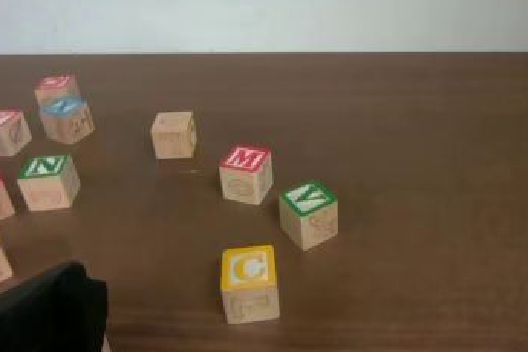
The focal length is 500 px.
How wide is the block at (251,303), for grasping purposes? The block at (251,303): about 1.2 in.
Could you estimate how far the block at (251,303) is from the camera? I'd estimate 11.1 in.
